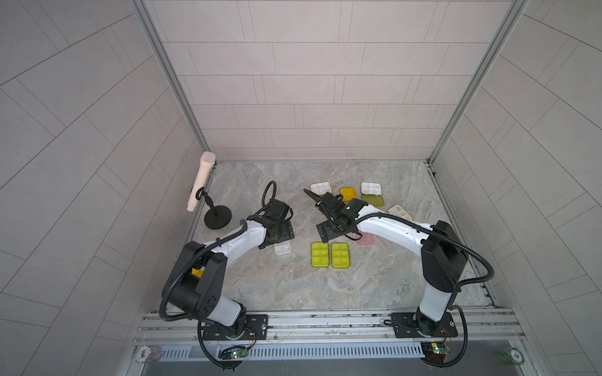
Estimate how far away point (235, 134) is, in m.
1.134
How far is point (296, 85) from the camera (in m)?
0.951
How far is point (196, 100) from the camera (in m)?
1.001
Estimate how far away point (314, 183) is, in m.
1.126
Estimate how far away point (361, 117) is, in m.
1.070
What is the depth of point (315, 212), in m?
1.030
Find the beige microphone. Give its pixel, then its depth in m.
(208, 159), 0.794 m
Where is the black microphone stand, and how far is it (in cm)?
(219, 215), 101.3 cm
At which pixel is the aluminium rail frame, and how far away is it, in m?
(286, 328), 0.743 m
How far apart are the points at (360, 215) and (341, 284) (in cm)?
37.0
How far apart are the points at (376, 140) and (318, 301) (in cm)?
78.7
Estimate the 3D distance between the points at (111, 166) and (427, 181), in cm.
123.6
